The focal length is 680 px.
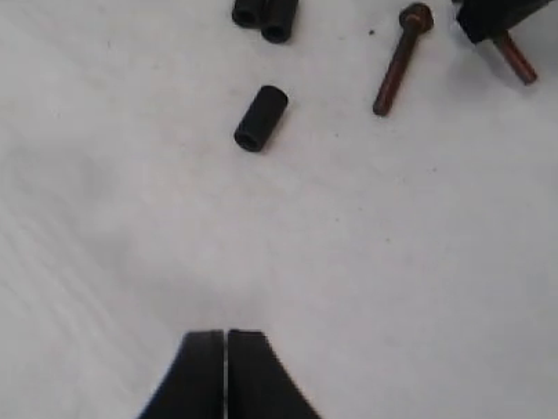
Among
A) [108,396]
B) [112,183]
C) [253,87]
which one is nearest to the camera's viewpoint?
[108,396]

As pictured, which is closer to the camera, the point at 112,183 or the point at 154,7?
the point at 112,183

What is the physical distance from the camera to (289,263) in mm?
356

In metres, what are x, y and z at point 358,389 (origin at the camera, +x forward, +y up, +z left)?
(0.337, -0.087, -0.038)

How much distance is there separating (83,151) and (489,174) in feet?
0.745

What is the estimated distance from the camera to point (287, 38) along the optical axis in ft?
1.332

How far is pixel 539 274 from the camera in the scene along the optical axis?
0.380 m

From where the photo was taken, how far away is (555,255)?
38.7 cm

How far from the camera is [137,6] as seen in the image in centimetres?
40.2

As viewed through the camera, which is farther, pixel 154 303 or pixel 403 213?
pixel 403 213

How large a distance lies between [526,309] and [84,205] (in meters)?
0.236

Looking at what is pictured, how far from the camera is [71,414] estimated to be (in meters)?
0.307

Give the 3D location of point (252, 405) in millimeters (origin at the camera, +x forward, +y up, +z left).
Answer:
(90, -26, 4)

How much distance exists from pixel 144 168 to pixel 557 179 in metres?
0.234

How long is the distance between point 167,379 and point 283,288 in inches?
10.01

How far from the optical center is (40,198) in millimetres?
344

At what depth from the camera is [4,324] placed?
0.317m

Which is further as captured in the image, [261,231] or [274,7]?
[274,7]

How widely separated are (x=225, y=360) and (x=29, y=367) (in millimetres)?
240

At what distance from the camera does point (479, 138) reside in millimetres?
408

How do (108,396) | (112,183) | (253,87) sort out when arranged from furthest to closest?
(253,87) > (112,183) > (108,396)

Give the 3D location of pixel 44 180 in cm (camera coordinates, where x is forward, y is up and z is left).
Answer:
(34.8, 1.5, 12.2)

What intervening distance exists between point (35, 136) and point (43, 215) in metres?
0.046
